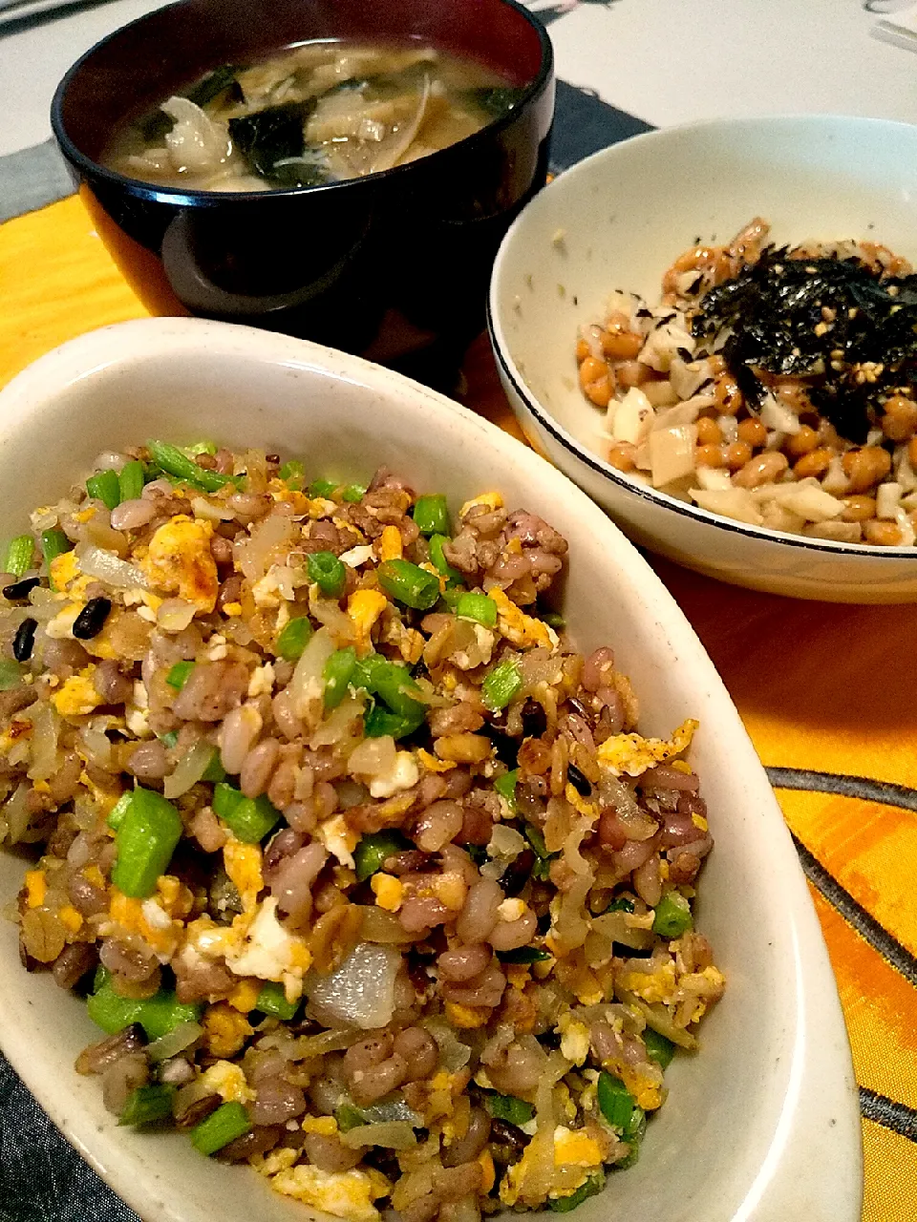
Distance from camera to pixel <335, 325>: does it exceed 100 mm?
Yep
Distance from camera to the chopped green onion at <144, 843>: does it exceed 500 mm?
Nope
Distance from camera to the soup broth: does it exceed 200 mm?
Yep
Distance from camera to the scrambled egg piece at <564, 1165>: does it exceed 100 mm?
Yep
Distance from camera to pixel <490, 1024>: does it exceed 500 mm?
Nope
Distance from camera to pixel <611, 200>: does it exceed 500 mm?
Nope
